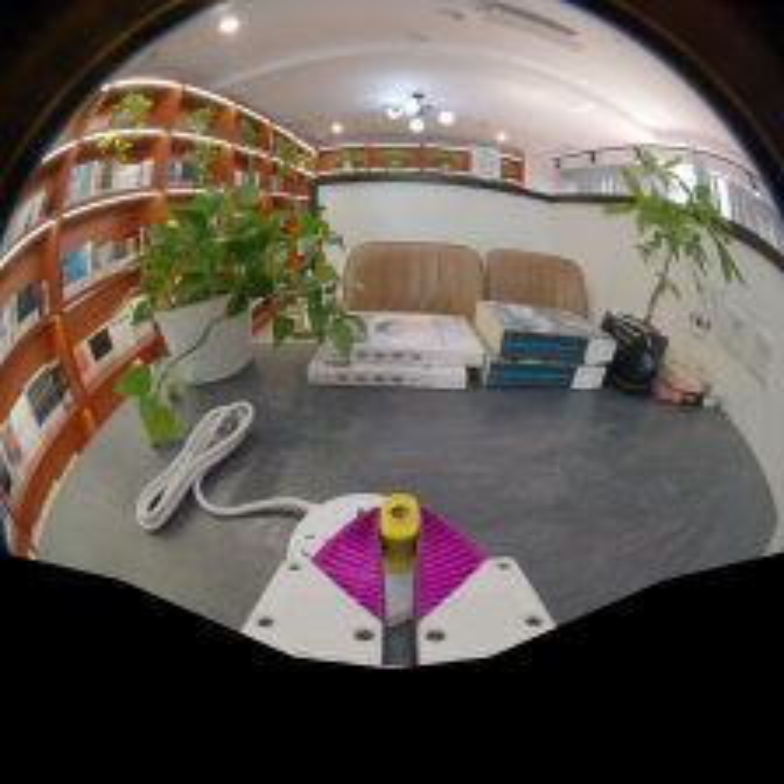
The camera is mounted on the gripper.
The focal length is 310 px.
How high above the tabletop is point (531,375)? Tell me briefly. Measured up from the tabletop, point (531,375) is at 2.2 centimetres.
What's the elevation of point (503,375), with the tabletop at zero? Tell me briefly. Measured up from the tabletop, point (503,375) is at 2.1 centimetres.
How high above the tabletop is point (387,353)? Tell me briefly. Measured up from the tabletop, point (387,353) is at 4.1 centimetres.
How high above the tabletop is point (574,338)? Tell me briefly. Relative to the tabletop, the height of point (574,338) is 7.9 centimetres.
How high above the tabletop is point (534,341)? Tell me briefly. Measured up from the tabletop, point (534,341) is at 7.1 centimetres.
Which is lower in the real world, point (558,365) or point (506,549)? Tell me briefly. Of point (558,365) and point (506,549), point (506,549) is lower.
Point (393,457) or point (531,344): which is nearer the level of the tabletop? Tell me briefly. The one that's lower is point (393,457).
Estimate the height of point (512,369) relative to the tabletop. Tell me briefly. Measured up from the tabletop, point (512,369) is at 3.0 centimetres.
